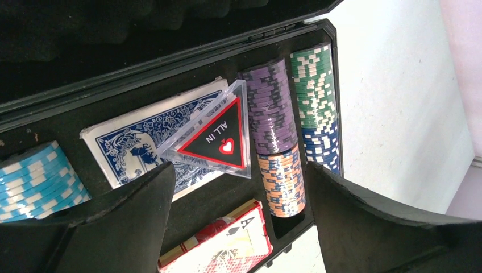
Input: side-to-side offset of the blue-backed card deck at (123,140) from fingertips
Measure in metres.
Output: Left by 0.066 m
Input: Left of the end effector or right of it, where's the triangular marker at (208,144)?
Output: Left
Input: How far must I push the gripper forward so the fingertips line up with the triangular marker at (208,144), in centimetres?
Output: 1.5 cm
